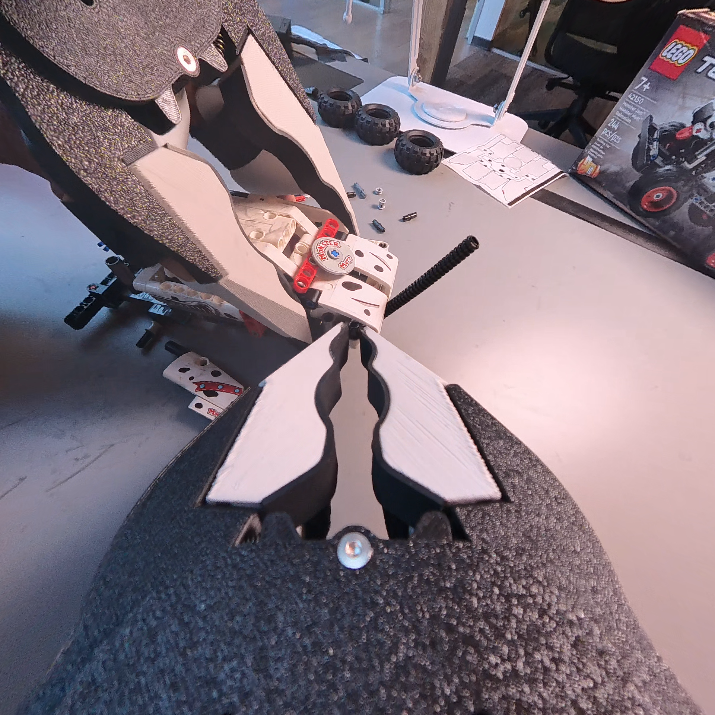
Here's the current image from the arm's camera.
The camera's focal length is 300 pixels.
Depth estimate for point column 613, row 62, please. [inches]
58in

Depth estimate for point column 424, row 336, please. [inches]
9in

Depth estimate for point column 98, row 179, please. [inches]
3in

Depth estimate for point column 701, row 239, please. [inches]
12in

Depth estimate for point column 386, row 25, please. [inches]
110in

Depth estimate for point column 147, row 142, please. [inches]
4in

